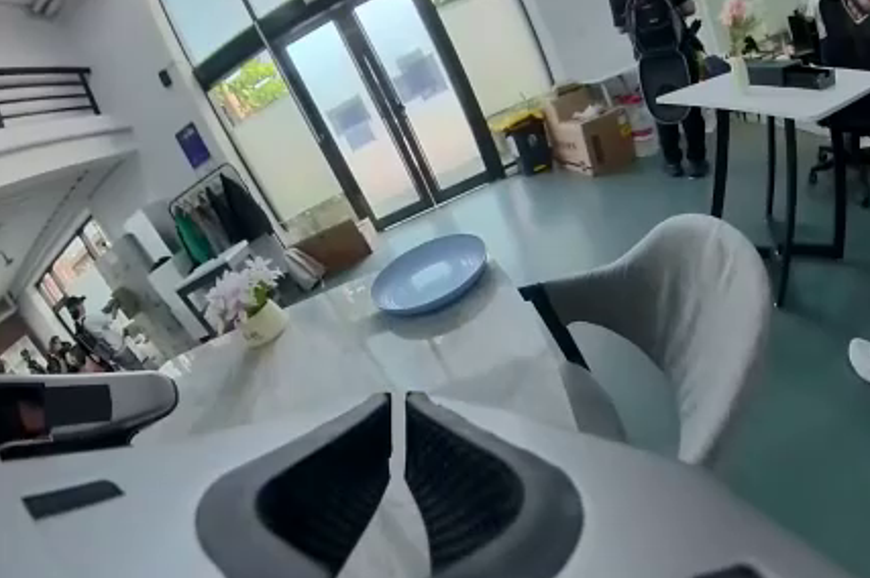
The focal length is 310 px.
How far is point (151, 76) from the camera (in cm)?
244.6
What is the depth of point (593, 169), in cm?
221.7
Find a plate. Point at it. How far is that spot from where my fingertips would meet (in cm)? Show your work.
Where the fingertips would meet: pixel (383, 390), depth ~ 10.7 cm
Plate: pixel (432, 271), depth ~ 62.4 cm
Ahead = object depth - fingertip depth = 62.4 - 10.7 = 51.7 cm
Right of the fingertips ~ 6.9 cm
Down from the fingertips ~ 0.0 cm
Total distance = sqrt(ahead**2 + right**2 + down**2) = sqrt(51.7**2 + 6.9**2 + 0.0**2) = 52.2 cm
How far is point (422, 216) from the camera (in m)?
3.24
